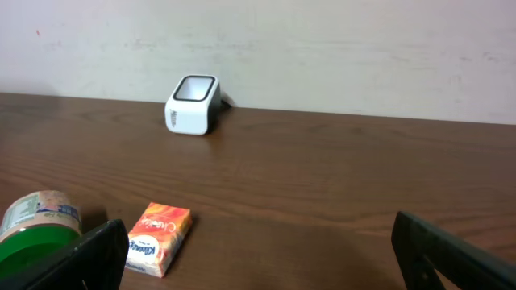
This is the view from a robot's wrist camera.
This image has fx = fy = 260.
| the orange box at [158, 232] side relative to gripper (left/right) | Left. |
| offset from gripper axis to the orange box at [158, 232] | 103 millimetres left / 127 millimetres down. |
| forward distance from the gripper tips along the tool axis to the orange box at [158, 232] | 137 millimetres. |
